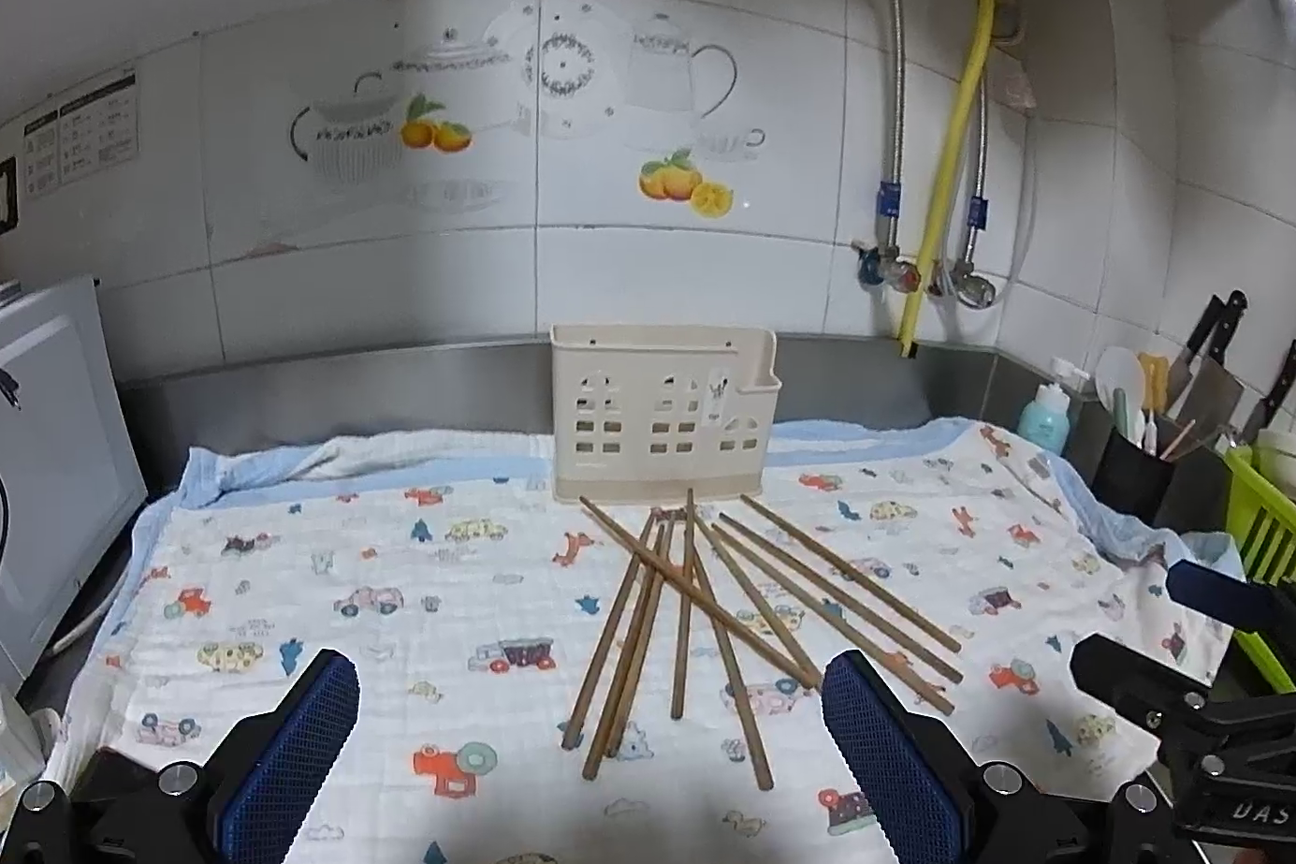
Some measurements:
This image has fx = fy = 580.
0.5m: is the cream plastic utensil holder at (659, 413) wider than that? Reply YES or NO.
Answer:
NO.
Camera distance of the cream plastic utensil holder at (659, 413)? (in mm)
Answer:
~463mm.
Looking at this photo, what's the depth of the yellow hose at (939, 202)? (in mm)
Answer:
~516mm.
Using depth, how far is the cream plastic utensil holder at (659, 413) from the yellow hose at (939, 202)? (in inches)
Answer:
~17.6in.
